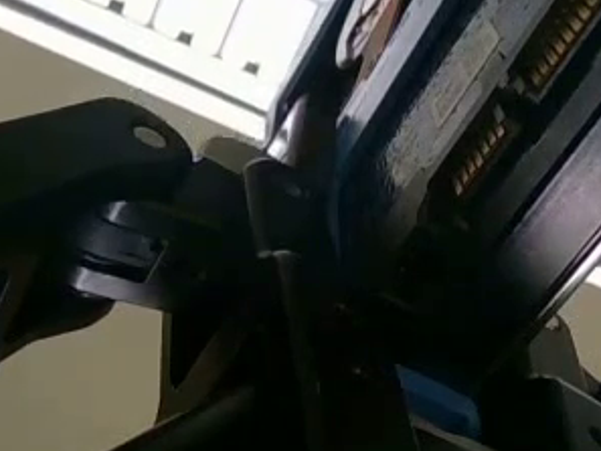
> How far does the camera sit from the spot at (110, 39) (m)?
0.453 meters
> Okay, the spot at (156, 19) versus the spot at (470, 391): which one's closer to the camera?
the spot at (470, 391)
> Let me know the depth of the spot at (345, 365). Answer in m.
0.088 meters
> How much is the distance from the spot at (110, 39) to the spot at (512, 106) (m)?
0.383 meters
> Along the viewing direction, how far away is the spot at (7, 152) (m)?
0.095 meters
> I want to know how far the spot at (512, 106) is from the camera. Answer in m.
0.105 meters
